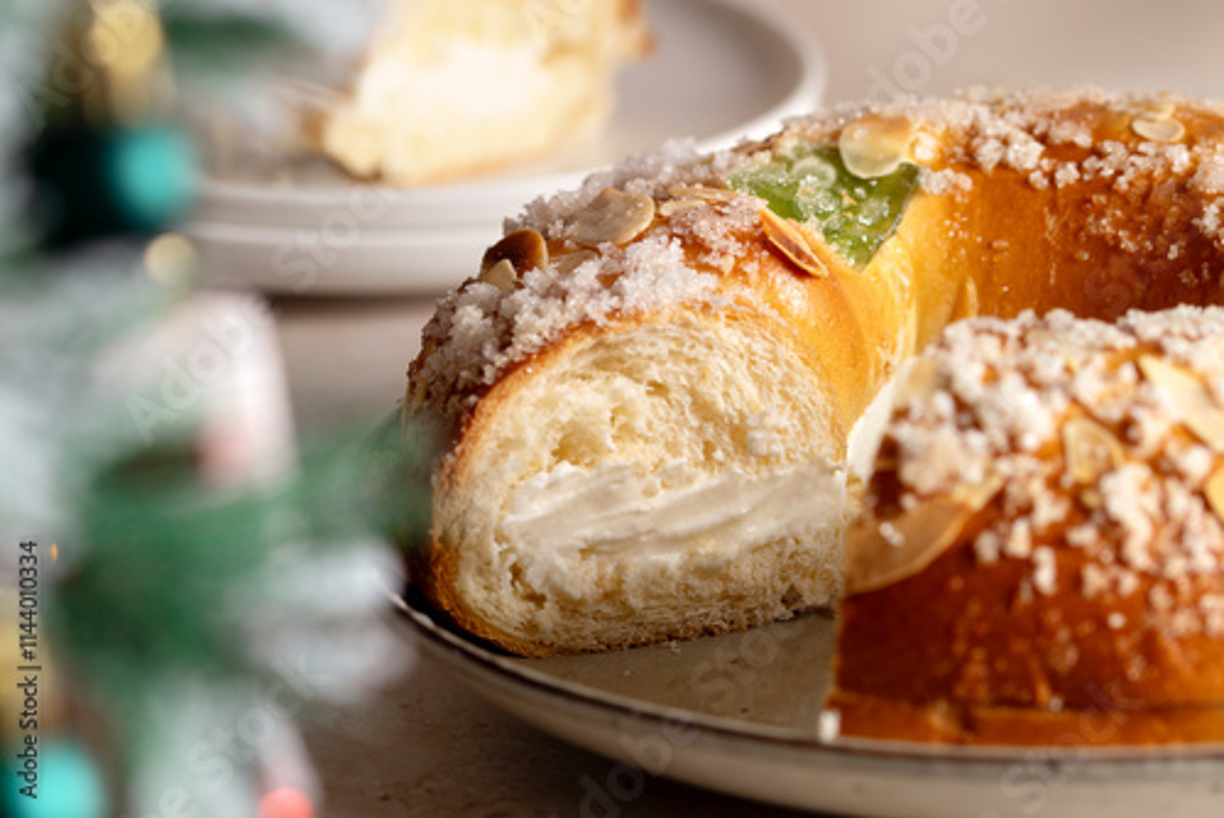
1. How much distance separates the camera from the white cream filling at 662,517?
a) 0.354 m b) 0.732 m
a) 0.354 m
2. Which one is deeper in the image, the candied green fruit or the sliced almond at 902,544?
a) the candied green fruit b) the sliced almond
a) the candied green fruit
3. Report the depth value at pixel 784,606.
a) 0.363 m b) 0.171 m
a) 0.363 m
4. Could you estimate how far pixel 498,530 is from the camera?
a) 0.200 m b) 0.600 m c) 0.346 m
c) 0.346 m
5. How far does the camera sit from pixel 375,150?
a) 0.289 m b) 0.157 m c) 0.533 m d) 0.085 m
c) 0.533 m
6. How far is pixel 779,510 from where the picture was taken?
a) 0.359 m b) 0.623 m
a) 0.359 m
